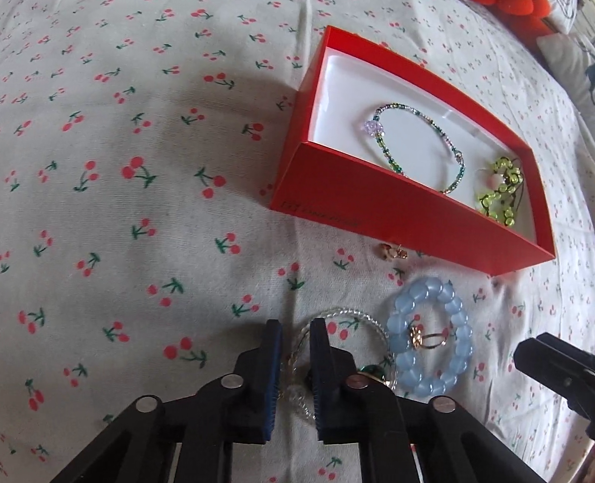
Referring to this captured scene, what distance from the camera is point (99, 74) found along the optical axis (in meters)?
0.126

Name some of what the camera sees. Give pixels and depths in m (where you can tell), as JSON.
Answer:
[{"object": "red box", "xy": [394, 220], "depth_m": 0.128}, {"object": "red plush", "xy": [517, 12]}, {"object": "clear bead bracelet", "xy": [352, 318]}, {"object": "green bead bracelet", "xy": [501, 193]}, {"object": "blue bead bracelet", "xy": [431, 336]}, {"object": "thin beaded bracelet", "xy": [423, 144]}]

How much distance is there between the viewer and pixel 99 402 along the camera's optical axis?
0.088 metres

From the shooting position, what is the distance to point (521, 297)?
175 mm

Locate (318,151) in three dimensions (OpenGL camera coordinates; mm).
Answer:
(7, 31, -92)

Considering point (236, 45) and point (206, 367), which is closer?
point (206, 367)

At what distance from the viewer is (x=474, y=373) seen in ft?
0.481

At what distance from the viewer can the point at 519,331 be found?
167 millimetres

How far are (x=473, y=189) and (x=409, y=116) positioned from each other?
2.33 inches

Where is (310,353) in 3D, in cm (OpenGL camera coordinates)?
(0.5, -3.9, -9.2)

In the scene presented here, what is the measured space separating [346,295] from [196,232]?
7.9 centimetres

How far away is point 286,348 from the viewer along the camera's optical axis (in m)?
0.121

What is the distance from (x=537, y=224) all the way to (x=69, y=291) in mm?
285

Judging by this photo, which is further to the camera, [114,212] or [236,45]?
[236,45]

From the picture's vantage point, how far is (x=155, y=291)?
108 mm

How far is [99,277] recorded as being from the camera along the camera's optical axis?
3.98 inches

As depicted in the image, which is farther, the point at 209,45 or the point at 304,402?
the point at 209,45
